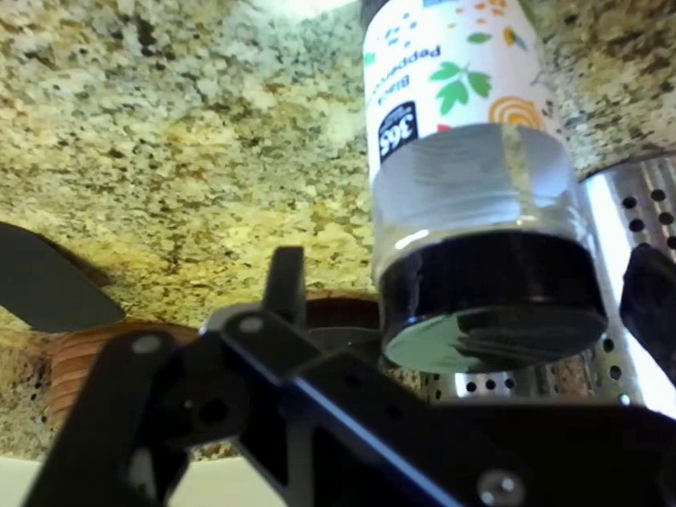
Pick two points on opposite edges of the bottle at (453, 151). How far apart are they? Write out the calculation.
Real size ≈ 6.5 cm
Endpoints: (368, 164), (562, 135)
Size in pixels = √((562 − 368)² + (164 − 135)²) = 196 px
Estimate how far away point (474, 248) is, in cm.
16.5
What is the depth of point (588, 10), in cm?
26.2
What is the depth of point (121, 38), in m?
0.265
